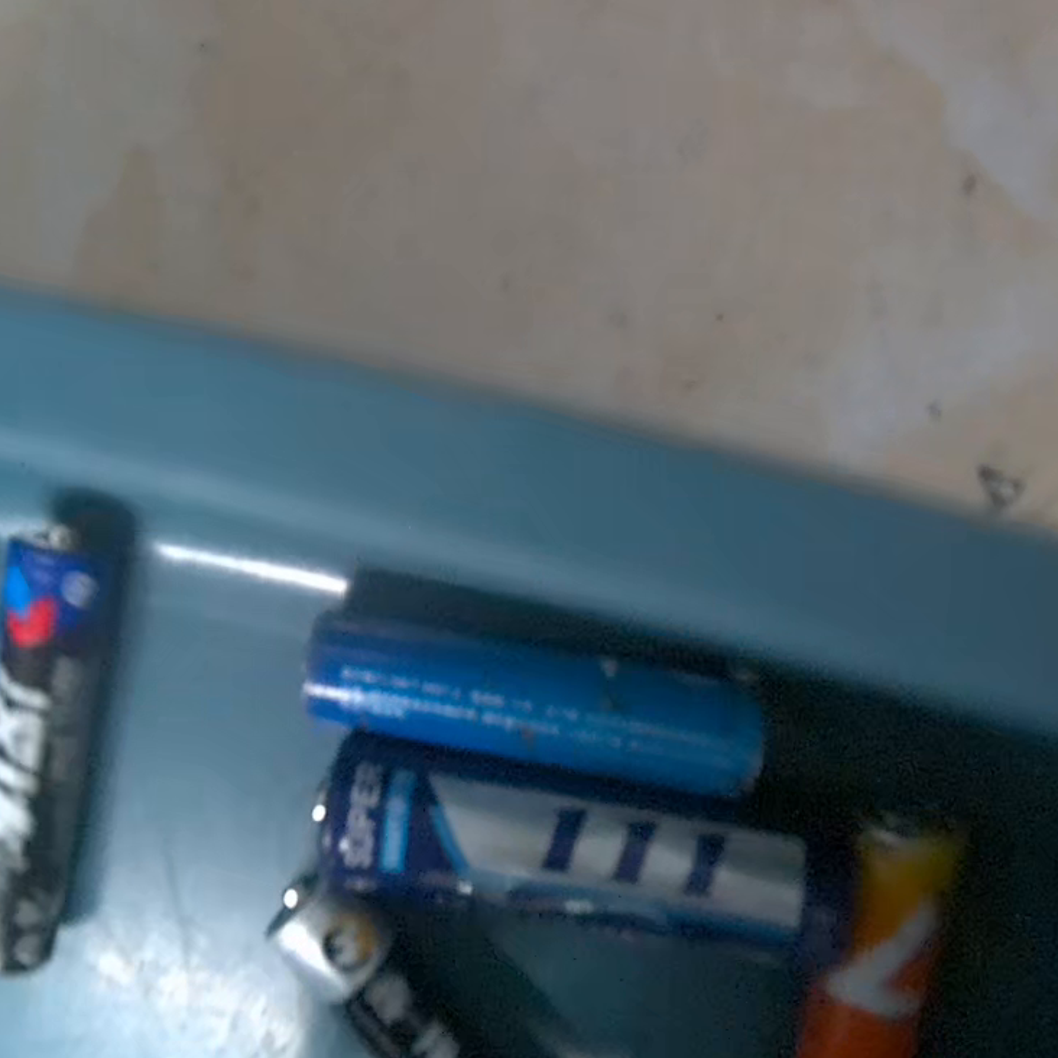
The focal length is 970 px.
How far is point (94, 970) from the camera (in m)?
0.108
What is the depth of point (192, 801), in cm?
10.3
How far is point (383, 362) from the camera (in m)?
0.095
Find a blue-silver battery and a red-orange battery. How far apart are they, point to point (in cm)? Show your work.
Blue-silver battery: pixel (528, 703), depth ≈ 8.7 cm
Red-orange battery: pixel (866, 999), depth ≈ 9.0 cm
Difference across the image ≈ 4.1 cm
Depth difference = 9.0 - 8.7 = 0.3 cm
Distance = √(difference across the image² + depth difference²) = √(4.1² + 0.3²) = 4.1 cm
